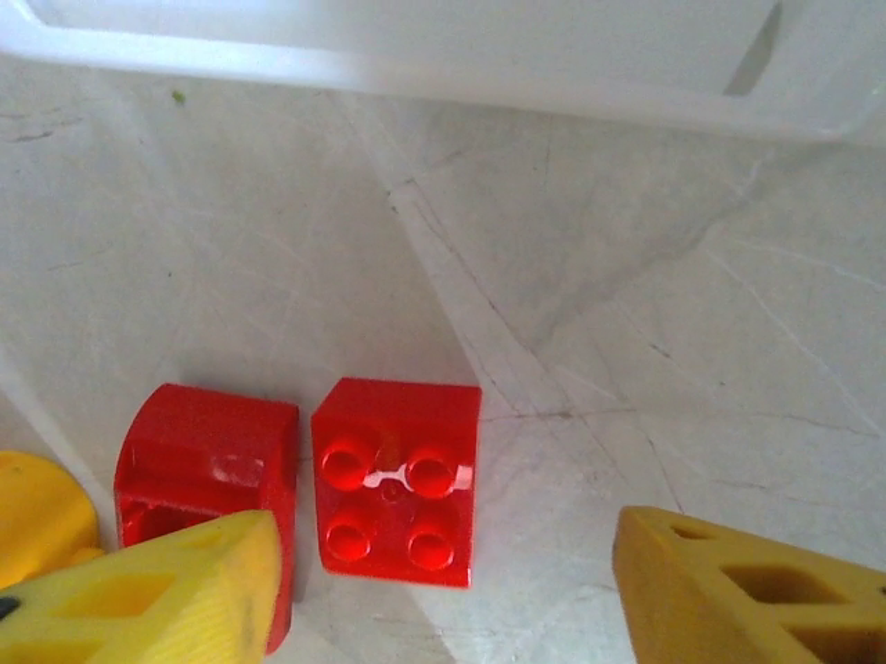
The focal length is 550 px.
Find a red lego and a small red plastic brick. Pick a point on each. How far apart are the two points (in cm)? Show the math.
Red lego: pixel (208, 455), depth ≈ 10.9 cm
Small red plastic brick: pixel (395, 443), depth ≈ 10.0 cm
Offset in the image plane ≈ 3.9 cm
Depth offset = 10.9 − 10.0 = 0.9 cm
Total distance = √(offset in the image plane² + depth offset²) = √(3.9² + 0.9²) = 4.0 cm
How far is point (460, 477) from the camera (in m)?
0.099
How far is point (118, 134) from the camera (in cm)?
11.0
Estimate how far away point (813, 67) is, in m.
0.091
